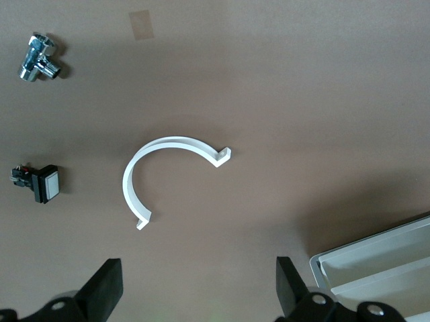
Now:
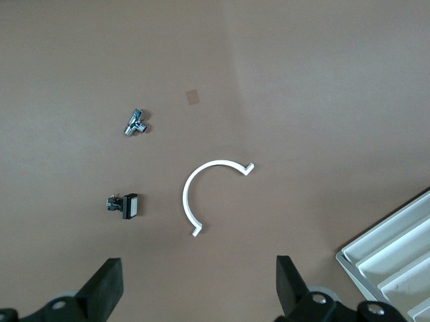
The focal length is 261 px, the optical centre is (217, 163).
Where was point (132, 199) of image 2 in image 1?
[47, 178]
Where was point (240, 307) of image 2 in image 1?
[190, 293]
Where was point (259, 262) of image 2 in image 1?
[219, 257]
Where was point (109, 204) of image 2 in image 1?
[14, 179]
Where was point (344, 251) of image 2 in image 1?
[320, 257]
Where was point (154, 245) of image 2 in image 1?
[86, 229]
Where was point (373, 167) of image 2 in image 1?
[393, 173]
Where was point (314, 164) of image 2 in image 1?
[316, 159]
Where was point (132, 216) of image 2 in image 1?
[49, 198]
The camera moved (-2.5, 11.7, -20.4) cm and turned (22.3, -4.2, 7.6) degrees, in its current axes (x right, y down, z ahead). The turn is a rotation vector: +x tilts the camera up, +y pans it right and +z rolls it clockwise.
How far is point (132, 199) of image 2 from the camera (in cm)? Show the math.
Match in image 1: (47, 178)
Lens distortion: small
Corrected for the turn = (47, 178) rotated by (-22.3, 4.2, -7.6) degrees = (65, 309)
Shift in y = 309 - 199 = 110 px
Pixels from centre = 309 - 163 = 146 px
Depth = (focal length * move down - pixels from centre * move ahead) / shift = (261 * 11.7 - 146 * (-20.4)) / 110 = (3053.7 - (-2978.4)) / 110 = 6032.1 / 110 = 54.8 cm
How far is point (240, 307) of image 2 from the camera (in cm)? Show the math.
Match in image 1: (190, 293)
Lens distortion: small
Corrected for the turn = (190, 293) rotated by (-22.3, 4.2, -7.6) degrees = (235, 462)
Shift in y = 462 - 307 = 155 px
Pixels from centre = 462 - 163 = 299 px
Depth = (focal length * move down - pixels from centre * move ahead) / shift = (261 * 11.7 - 299 * (-20.4)) / 155 = (3053.7 - (-6099.6)) / 155 = 9153.3 / 155 = 59.1 cm
